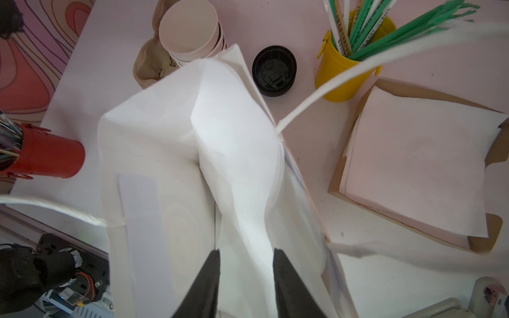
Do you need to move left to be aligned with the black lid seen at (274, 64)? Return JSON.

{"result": false}

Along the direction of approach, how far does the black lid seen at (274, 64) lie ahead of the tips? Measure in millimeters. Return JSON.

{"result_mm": 373}

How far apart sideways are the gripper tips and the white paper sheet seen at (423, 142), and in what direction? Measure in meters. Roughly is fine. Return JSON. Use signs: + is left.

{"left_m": -0.30}

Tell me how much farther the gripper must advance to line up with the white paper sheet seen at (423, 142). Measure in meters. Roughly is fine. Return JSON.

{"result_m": 0.23}

